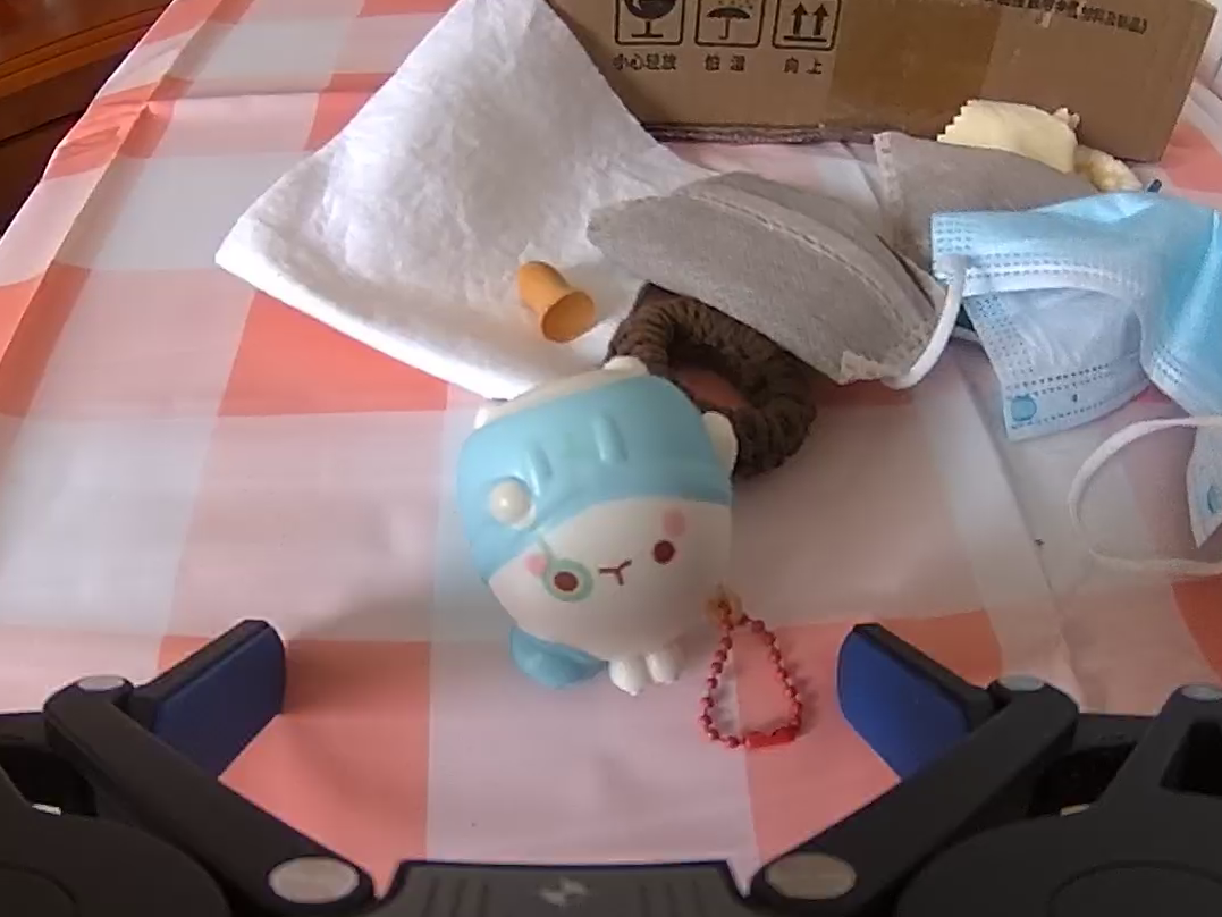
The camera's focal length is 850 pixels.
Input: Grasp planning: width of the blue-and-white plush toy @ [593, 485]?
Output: approximately 4.3 cm
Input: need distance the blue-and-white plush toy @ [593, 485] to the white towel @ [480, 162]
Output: approximately 11.9 cm
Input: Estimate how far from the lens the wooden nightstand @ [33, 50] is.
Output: approximately 45.5 cm
